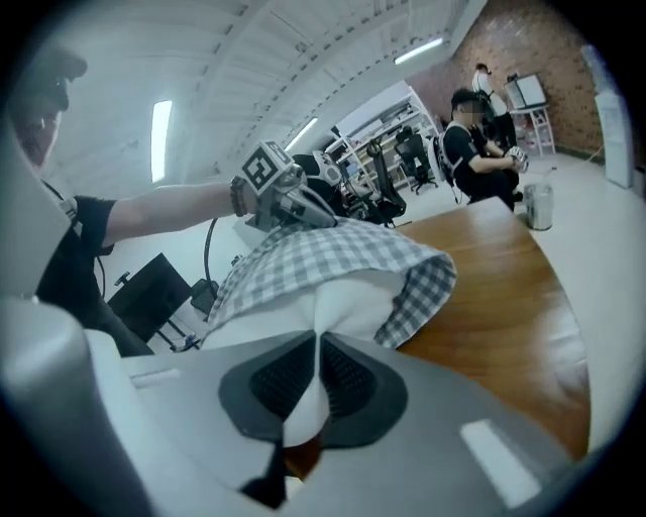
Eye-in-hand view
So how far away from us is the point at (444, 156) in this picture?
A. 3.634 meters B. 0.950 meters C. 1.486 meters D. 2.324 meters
B.
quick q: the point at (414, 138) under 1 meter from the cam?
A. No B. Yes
A.
